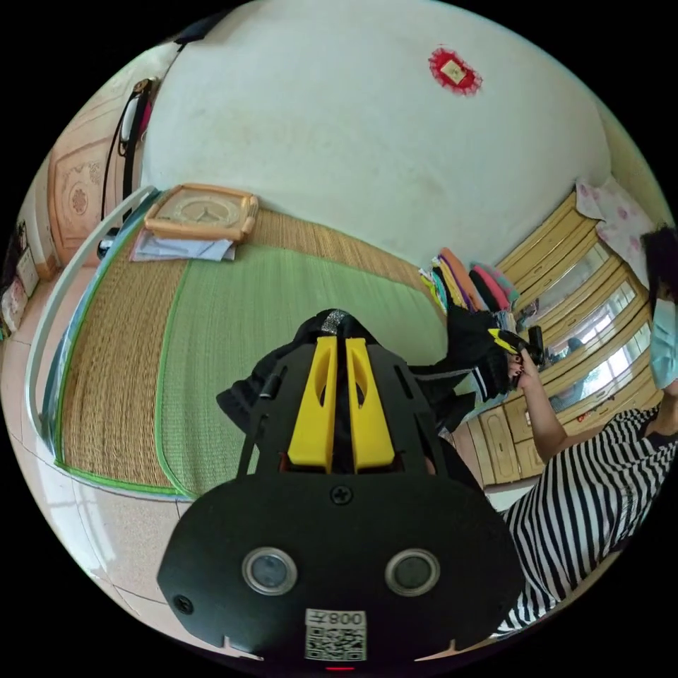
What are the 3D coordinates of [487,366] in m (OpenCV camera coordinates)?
(0.600, 0.090, 0.682)

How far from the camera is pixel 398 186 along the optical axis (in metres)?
0.622

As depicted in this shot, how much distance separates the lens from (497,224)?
0.828m

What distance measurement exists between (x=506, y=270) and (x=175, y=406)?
1.781 m

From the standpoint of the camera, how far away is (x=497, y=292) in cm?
93.4

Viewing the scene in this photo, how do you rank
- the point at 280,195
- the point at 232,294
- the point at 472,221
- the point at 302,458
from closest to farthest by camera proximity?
the point at 302,458, the point at 232,294, the point at 280,195, the point at 472,221

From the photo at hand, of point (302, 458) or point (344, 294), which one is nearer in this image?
point (302, 458)

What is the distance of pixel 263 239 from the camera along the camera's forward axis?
52.3 centimetres

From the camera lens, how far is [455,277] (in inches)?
33.99

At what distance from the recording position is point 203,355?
0.301 metres

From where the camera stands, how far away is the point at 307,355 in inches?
4.14

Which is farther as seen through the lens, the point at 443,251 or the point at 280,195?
the point at 443,251

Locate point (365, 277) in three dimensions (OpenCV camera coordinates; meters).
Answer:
(0.088, -0.246, 0.695)

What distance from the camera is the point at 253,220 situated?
0.458 m

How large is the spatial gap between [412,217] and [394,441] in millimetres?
981

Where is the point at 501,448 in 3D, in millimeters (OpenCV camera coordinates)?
(1243, 807, 1113)

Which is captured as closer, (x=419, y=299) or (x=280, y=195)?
(x=280, y=195)

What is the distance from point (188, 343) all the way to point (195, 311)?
0.074 metres

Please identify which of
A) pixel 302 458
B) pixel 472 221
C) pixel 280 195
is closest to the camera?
pixel 302 458

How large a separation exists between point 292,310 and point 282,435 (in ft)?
1.358

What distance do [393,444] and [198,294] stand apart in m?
0.447

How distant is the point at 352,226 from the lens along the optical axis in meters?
0.767
